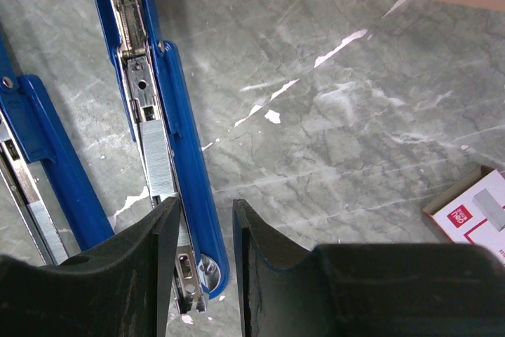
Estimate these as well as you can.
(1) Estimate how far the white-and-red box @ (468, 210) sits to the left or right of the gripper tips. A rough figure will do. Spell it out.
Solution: Fourteen centimetres to the right
